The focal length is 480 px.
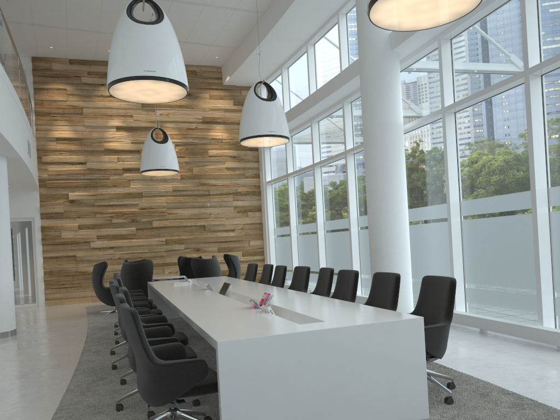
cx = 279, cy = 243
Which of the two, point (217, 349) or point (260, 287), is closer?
point (217, 349)

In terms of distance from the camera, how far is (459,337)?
621 cm

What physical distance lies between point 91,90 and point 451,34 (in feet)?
33.0

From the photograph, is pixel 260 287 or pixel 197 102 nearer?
pixel 260 287

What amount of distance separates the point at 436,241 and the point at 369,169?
1565 mm

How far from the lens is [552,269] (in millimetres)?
5680

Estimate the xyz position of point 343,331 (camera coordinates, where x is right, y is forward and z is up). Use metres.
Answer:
(0.43, 3.27, -0.59)

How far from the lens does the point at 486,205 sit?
6654 mm

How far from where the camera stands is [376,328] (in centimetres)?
335

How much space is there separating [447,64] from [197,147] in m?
8.61

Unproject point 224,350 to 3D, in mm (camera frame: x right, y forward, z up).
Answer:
(-343, 3001, -660)

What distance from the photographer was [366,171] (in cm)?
794

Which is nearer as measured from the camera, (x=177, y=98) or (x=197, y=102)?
(x=177, y=98)

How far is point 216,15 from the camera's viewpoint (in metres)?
11.3

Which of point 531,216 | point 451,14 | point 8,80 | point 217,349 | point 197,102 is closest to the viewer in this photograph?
point 217,349

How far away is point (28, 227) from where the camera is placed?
513 inches

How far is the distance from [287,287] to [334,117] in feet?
15.2

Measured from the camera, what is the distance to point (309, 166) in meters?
11.9

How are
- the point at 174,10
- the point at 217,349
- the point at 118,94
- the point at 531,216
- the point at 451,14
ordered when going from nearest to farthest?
the point at 217,349 < the point at 451,14 < the point at 118,94 < the point at 531,216 < the point at 174,10

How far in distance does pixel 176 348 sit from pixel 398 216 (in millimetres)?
5035

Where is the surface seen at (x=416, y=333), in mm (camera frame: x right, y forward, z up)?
(976, 3454, -639)

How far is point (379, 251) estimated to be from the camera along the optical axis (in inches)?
306

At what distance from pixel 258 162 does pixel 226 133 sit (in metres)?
1.28
